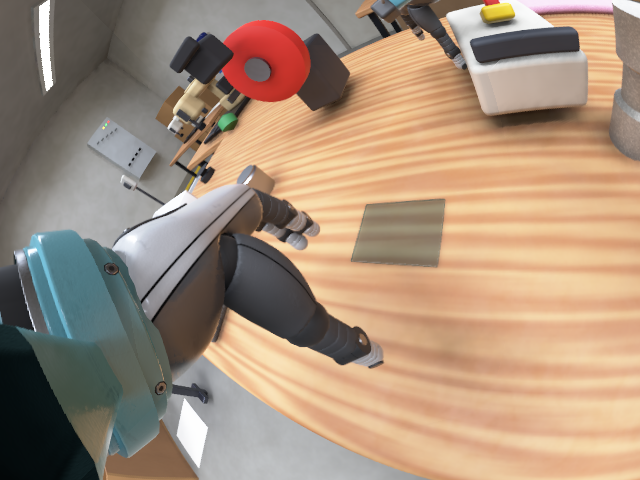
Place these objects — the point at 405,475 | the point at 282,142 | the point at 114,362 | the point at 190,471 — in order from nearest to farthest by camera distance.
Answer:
the point at 114,362 < the point at 282,142 < the point at 405,475 < the point at 190,471

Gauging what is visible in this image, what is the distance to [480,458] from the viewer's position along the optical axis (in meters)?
0.106

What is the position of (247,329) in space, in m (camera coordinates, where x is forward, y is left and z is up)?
(0.336, 0.106, -0.131)

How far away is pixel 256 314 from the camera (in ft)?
0.282

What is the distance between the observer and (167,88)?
4360mm

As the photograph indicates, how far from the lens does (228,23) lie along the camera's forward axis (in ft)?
9.233

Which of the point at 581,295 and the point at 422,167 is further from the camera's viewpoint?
the point at 422,167

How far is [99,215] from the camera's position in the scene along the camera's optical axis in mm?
3758

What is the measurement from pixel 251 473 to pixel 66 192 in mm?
5796

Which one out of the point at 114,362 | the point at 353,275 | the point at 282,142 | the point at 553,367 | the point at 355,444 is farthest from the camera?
the point at 282,142

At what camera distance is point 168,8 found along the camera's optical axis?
2.402 m

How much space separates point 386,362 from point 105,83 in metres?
7.196

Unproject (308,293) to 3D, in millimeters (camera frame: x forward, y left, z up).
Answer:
(98, 5, -22)

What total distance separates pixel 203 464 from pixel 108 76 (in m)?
7.404

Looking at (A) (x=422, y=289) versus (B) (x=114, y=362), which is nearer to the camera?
(B) (x=114, y=362)

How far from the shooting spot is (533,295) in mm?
142

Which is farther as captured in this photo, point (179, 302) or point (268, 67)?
point (268, 67)

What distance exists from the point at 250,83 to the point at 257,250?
16.16 inches

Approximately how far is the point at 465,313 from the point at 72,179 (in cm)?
624.5

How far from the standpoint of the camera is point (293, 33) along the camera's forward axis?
28.6cm

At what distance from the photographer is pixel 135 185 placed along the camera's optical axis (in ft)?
10.740

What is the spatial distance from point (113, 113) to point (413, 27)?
21.558ft

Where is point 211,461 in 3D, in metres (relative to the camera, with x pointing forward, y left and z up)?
(1.159, 0.785, -1.602)
